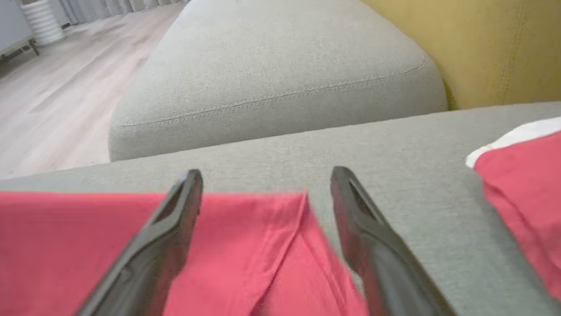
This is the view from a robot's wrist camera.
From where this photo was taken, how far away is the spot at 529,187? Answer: roughly 17.0 cm
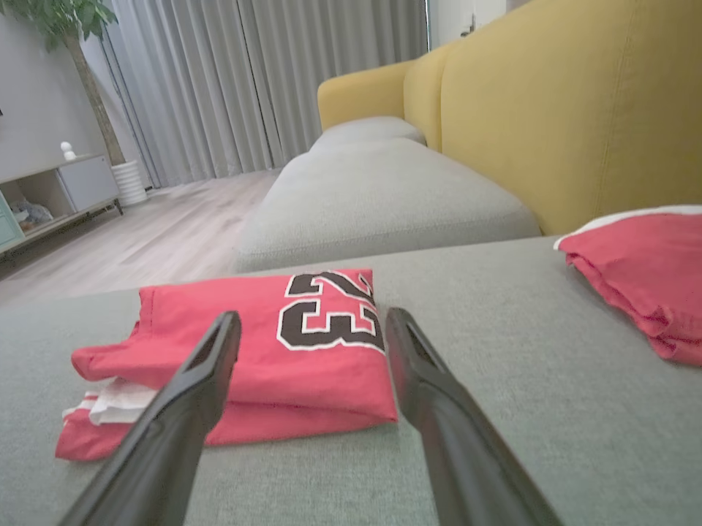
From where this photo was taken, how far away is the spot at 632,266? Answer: roughly 27.6 cm
